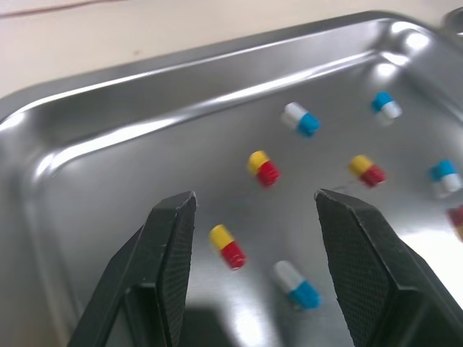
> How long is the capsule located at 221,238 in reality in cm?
I'd guess 2.1 cm.
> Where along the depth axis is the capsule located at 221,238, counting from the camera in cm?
12.5 cm, roughly.
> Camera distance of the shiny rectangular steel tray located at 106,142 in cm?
It's roughly 14.2 cm from the lens.
